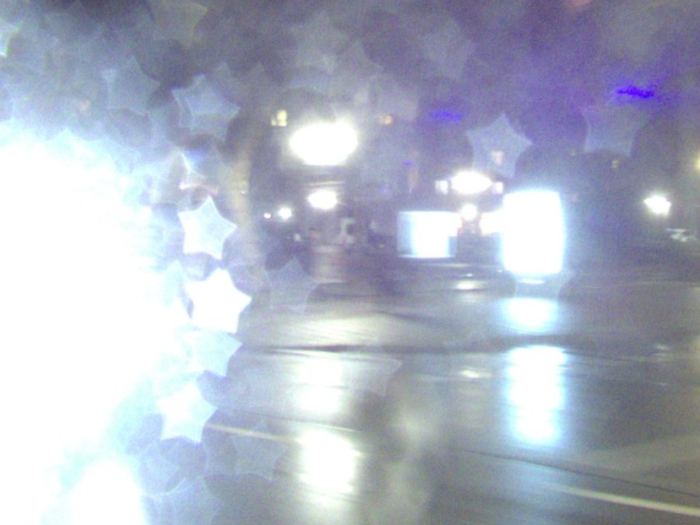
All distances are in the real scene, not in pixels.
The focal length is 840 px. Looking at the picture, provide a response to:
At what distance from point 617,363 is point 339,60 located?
19137 millimetres

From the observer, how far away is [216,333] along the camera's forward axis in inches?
574

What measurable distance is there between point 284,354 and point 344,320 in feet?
12.8

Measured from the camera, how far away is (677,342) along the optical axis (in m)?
14.4

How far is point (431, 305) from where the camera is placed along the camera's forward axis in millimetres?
18430

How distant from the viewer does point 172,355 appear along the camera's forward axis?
12.2 meters

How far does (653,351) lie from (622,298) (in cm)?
803

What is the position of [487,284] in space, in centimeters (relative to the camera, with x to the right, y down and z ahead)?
(379, 60, 2443)

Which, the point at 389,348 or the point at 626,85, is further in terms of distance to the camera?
the point at 626,85

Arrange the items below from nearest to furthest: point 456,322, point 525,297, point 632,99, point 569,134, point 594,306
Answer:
point 456,322, point 594,306, point 525,297, point 632,99, point 569,134

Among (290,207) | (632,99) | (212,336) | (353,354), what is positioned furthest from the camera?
(290,207)

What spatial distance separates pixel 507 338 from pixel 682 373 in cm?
335

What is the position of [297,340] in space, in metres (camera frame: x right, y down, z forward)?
(-0.86, 1.19, 13.42)

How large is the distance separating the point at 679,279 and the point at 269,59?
48.0ft

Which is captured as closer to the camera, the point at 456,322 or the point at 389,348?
the point at 389,348

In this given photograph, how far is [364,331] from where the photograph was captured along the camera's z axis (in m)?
14.4

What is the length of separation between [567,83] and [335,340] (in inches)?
2068

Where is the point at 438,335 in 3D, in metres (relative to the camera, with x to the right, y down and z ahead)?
(1.36, 1.11, 13.70)

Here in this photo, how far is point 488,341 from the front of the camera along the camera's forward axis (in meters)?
12.9

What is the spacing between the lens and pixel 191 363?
14.3 m

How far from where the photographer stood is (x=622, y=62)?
223 feet

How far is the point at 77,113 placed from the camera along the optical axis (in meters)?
32.3

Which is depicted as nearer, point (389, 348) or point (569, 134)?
point (389, 348)
